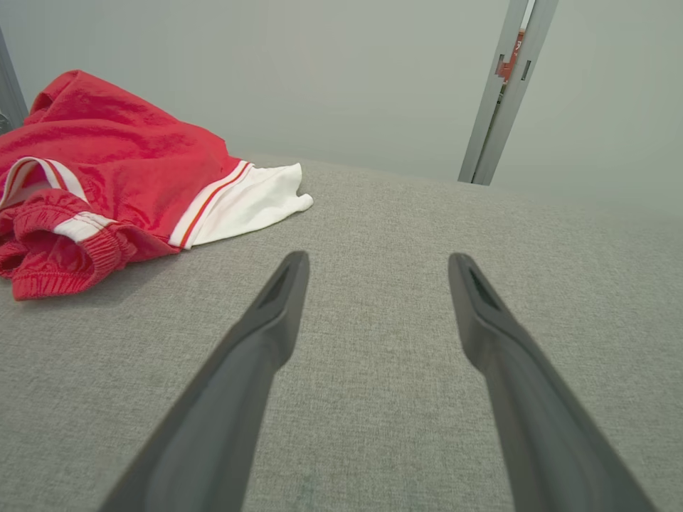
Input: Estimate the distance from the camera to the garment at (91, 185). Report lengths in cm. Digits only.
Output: 25.6
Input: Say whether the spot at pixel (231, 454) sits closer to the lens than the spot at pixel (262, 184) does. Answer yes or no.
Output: Yes.
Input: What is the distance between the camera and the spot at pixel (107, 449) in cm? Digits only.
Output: 17.3
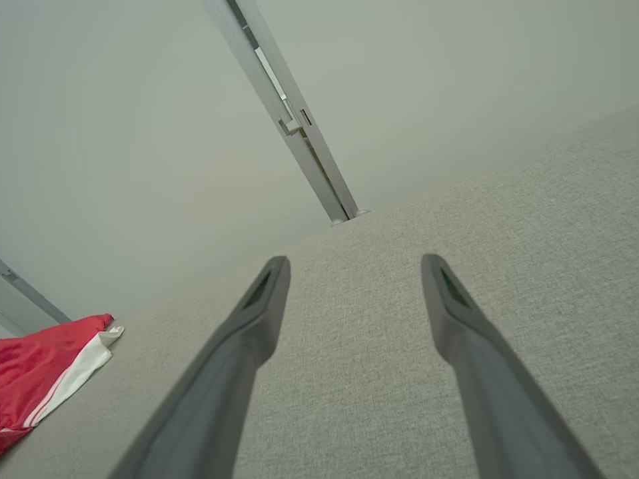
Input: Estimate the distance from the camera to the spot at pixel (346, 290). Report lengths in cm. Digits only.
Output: 33.6
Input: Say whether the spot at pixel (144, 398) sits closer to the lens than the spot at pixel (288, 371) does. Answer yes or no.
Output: No.
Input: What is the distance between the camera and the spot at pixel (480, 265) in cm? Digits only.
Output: 27.5
